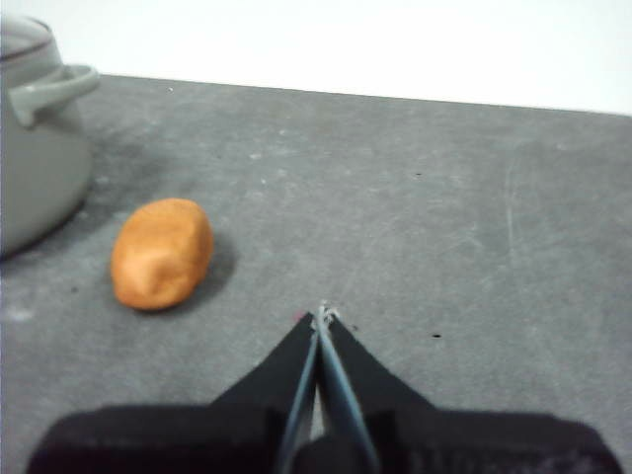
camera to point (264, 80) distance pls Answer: 729 millimetres
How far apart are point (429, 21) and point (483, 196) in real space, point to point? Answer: 338 millimetres
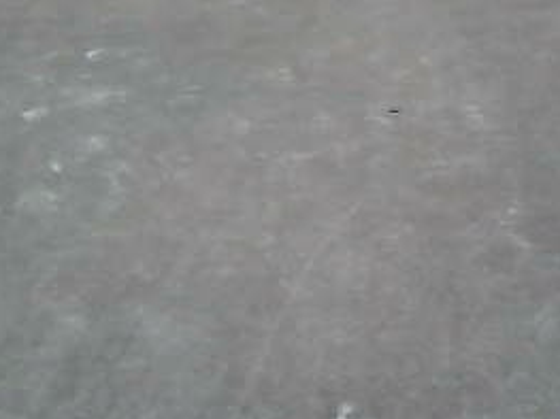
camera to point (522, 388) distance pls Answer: 307 millimetres
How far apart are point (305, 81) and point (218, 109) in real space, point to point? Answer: 55 millimetres
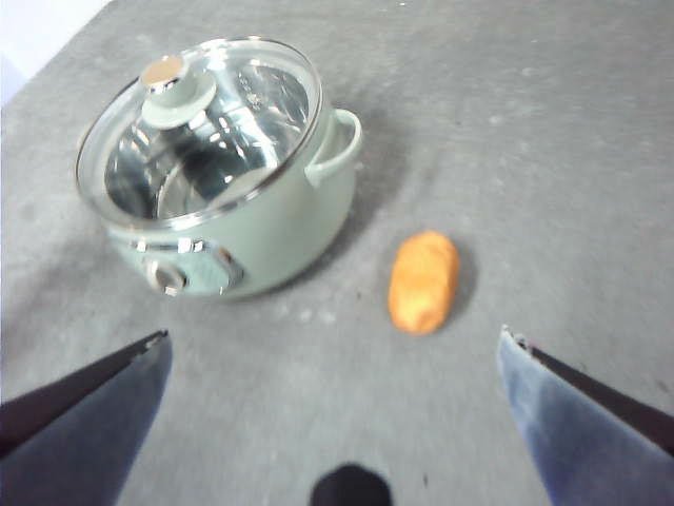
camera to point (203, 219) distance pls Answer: 372 millimetres
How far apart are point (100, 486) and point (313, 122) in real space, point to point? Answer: 339 millimetres
